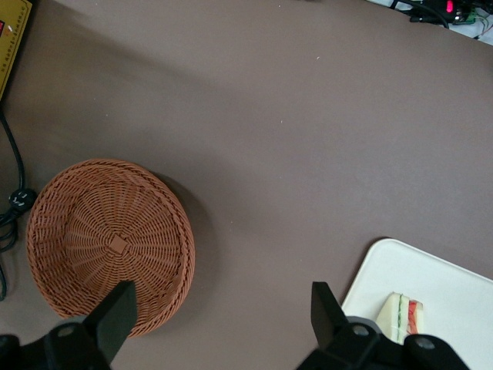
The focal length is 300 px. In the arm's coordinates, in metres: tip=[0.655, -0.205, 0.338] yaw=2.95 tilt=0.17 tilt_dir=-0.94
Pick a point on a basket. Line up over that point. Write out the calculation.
Basket: pixel (110, 245)
Going straight down, the gripper lands at: (266, 210)
Gap right in the image ≈ -0.271 m
Gap up in the image ≈ -0.059 m
Image right, in the arm's axes = (cos(yaw), sin(yaw)) = (cos(2.95), sin(2.95)) = (-0.982, 0.190)
Image up, in the arm's axes = (-sin(yaw), cos(yaw)) = (-0.190, -0.982)
Move = gap right * image right + gap up * image up = -0.271 * (-0.982, 0.190) + (-0.059) * (-0.190, -0.982) = (0.277, 0.006) m
Target = tip + move = (0.655, -0.205) + (0.277, 0.006) = (0.932, -0.199) m
Length of the move = sqrt(0.277^2 + 0.006^2) = 0.277 m
Already lined up (within 0.02 m)? 0.277 >= 0.02, so no
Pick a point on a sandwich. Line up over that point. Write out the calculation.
Sandwich: pixel (401, 314)
Going straight down, the gripper lands at: (266, 210)
Gap right in the image ≈ 0.207 m
Gap up in the image ≈ -0.158 m
Image right, in the arm's axes = (cos(yaw), sin(yaw)) = (cos(2.95), sin(2.95)) = (-0.982, 0.190)
Image up, in the arm's axes = (-sin(yaw), cos(yaw)) = (-0.190, -0.982)
Move = gap right * image right + gap up * image up = 0.207 * (-0.982, 0.190) + (-0.158) * (-0.190, -0.982) = (-0.173, 0.194) m
Target = tip + move = (0.655, -0.205) + (-0.173, 0.194) = (0.482, -0.011) m
Length of the move = sqrt((-0.173)^2 + 0.194^2) = 0.260 m
Already lined up (within 0.02 m)? 0.260 >= 0.02, so no
